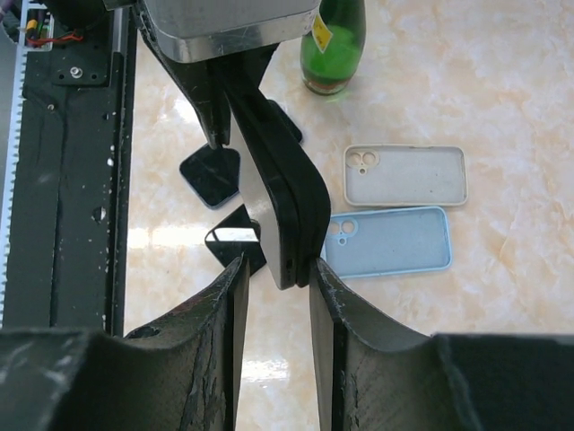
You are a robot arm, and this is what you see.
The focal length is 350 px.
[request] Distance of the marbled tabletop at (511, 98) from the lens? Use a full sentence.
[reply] From the viewpoint of this photo, the marbled tabletop at (511, 98) is 449 millimeters away.
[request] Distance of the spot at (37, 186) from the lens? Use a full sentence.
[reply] From the viewpoint of this photo, the spot at (37, 186) is 417 millimeters away.
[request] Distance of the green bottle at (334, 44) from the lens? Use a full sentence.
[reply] From the viewpoint of this photo, the green bottle at (334, 44) is 343 millimeters away.
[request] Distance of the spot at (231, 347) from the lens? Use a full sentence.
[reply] From the viewpoint of this photo, the spot at (231, 347) is 100 millimeters away.
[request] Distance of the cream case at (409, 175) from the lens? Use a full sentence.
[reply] From the viewpoint of this photo, the cream case at (409, 175) is 431 millimeters away.
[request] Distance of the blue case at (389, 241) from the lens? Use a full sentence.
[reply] From the viewpoint of this photo, the blue case at (389, 241) is 419 millimeters away.
